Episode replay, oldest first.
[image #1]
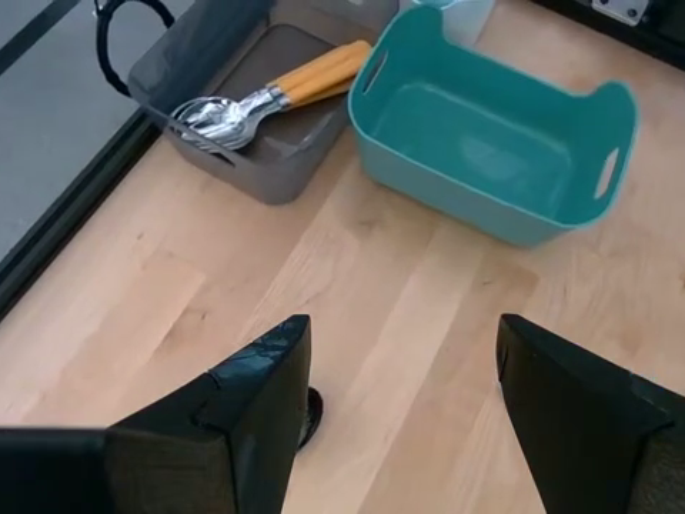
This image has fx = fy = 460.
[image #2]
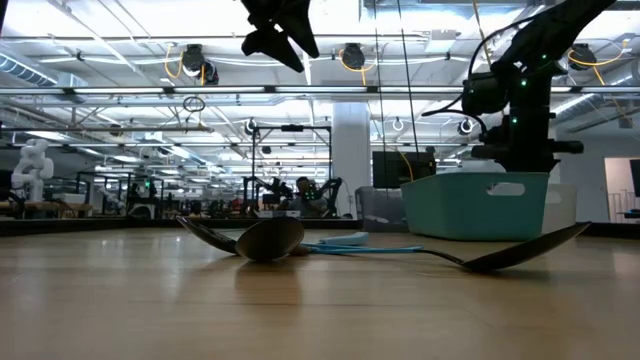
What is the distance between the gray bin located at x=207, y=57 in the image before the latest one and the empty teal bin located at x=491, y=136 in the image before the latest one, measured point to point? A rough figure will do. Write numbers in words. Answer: two hundred sixty-five millimetres
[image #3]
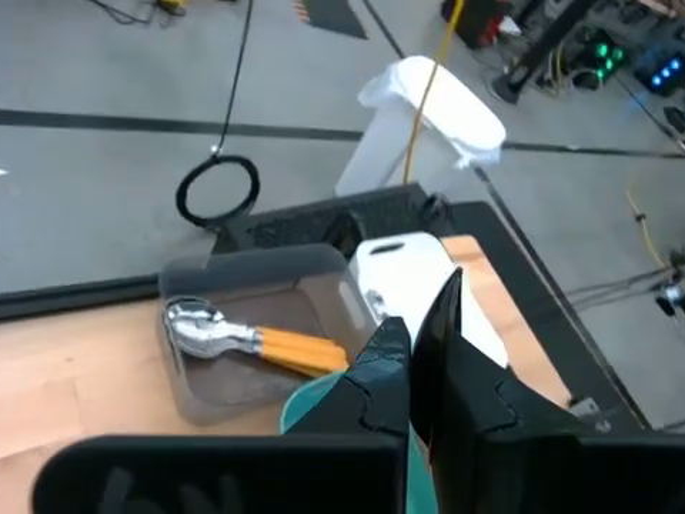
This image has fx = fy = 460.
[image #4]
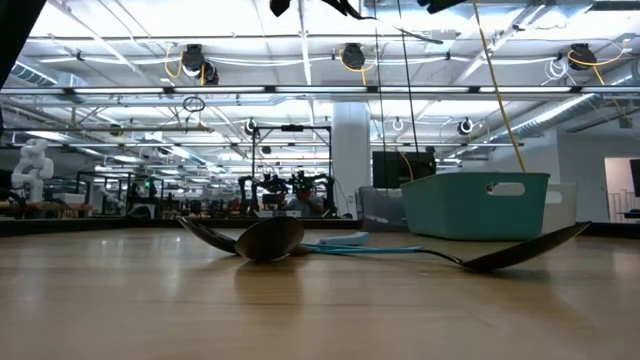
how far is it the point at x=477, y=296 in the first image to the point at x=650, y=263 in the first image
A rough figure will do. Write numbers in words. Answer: one hundred fifty-seven millimetres
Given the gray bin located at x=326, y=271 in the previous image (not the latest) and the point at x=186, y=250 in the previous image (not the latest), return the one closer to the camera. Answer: the gray bin located at x=326, y=271 in the previous image (not the latest)
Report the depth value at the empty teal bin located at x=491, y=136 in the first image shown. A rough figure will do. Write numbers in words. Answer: four hundred twenty millimetres
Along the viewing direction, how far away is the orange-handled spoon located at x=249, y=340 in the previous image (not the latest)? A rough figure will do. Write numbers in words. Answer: four hundred seventy-three millimetres
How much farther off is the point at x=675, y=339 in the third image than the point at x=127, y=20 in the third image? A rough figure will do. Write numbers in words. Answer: four hundred forty-one millimetres
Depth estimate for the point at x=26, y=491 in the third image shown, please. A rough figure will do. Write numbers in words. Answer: three hundred forty-eight millimetres
